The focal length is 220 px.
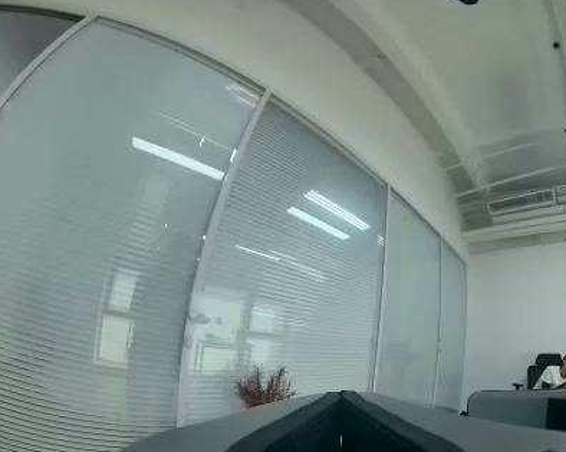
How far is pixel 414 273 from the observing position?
1.533 meters

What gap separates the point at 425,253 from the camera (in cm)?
172.3

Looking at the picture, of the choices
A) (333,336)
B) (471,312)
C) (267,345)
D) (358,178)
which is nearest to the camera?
(267,345)

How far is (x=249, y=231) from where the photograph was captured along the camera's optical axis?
984mm

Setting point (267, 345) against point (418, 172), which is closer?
point (267, 345)

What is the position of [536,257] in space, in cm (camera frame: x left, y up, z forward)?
(-332.3, -18.3, 166.6)

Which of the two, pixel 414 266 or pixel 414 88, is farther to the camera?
pixel 414 88

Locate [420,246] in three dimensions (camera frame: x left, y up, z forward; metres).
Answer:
(-1.212, -0.134, 1.691)

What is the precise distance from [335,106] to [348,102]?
0.674 feet

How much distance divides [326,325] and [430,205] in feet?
5.925

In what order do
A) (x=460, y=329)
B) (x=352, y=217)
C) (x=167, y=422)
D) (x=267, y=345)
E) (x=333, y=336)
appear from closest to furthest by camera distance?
1. (x=167, y=422)
2. (x=267, y=345)
3. (x=333, y=336)
4. (x=352, y=217)
5. (x=460, y=329)

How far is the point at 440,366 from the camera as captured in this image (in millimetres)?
1412

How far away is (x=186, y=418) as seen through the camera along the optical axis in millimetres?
591

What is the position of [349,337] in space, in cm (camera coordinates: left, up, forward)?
(-35.3, -61.9, 105.3)

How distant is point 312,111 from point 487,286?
300.3 centimetres

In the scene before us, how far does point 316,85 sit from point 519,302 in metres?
3.311

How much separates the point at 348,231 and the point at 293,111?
81.6 cm

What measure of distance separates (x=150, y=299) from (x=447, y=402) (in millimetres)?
2757

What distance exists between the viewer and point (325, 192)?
1.282 m

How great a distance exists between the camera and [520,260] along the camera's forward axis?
71.88 inches

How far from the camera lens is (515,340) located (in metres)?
1.401

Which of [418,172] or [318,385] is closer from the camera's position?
[318,385]

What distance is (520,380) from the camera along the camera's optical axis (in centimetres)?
109.7
